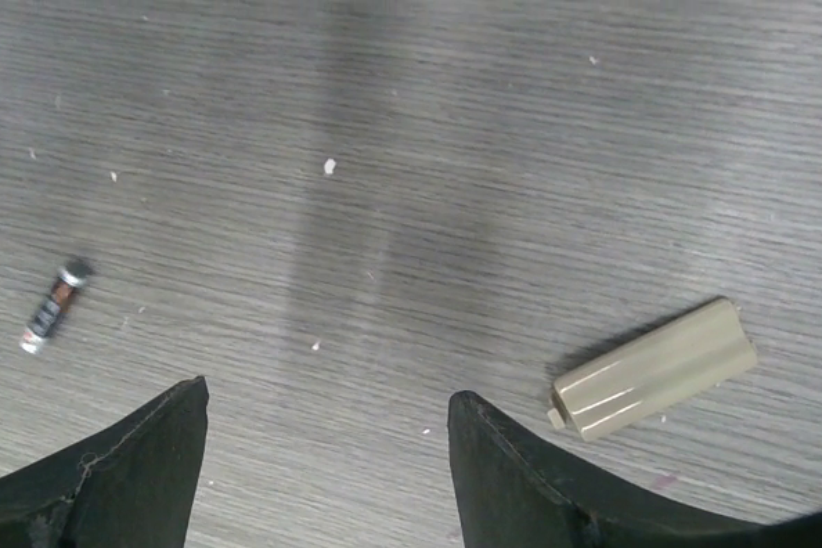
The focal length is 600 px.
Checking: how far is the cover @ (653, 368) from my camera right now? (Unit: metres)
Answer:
0.183
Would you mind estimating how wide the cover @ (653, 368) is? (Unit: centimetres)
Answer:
2.4
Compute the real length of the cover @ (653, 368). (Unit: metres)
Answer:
0.062
